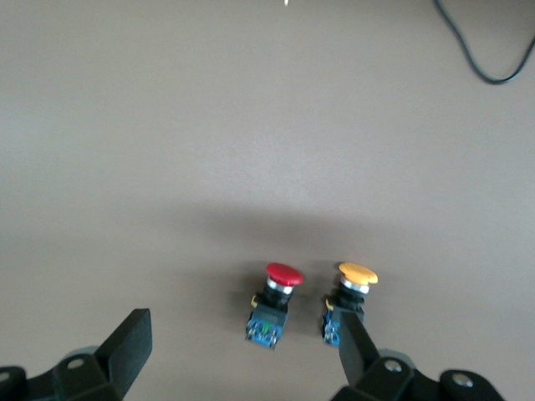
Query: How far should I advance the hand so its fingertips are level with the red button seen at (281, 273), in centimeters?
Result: Roughly 15.2 cm.
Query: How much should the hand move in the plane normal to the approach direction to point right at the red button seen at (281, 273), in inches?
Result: 0.9 in to the right; 1.1 in down.
